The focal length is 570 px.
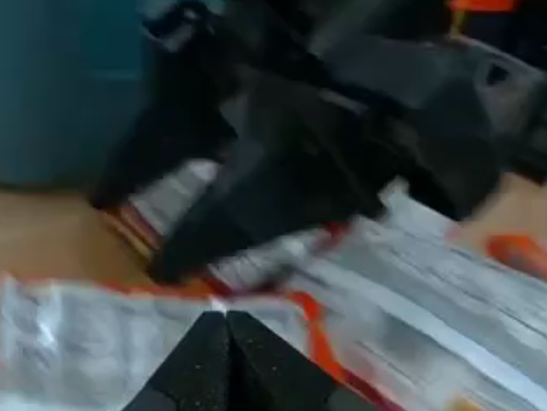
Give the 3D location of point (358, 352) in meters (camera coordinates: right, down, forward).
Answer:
(0.032, 0.057, 0.227)

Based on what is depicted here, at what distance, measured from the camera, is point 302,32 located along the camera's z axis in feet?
0.67

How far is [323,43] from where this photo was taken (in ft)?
0.65

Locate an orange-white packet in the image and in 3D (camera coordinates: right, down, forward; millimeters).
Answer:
[76, 350], at (-65, 48, 177)

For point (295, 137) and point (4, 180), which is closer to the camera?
point (295, 137)

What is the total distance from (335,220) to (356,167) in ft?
0.10

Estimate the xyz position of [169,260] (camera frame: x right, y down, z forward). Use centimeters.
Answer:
(-3.9, 2.0, 20.5)

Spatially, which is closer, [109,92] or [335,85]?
[335,85]

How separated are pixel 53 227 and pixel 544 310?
0.23m

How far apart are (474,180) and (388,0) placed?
0.244ft

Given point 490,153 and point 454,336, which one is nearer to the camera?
point 490,153

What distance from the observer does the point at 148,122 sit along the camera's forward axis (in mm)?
252

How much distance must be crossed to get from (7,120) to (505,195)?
471 millimetres

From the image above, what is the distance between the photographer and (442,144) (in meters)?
0.16

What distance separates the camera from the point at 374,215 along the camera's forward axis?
20.2 cm

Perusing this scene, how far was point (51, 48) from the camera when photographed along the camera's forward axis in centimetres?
26.4

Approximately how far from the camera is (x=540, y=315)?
9.64 inches

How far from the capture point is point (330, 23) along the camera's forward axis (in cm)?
20.0
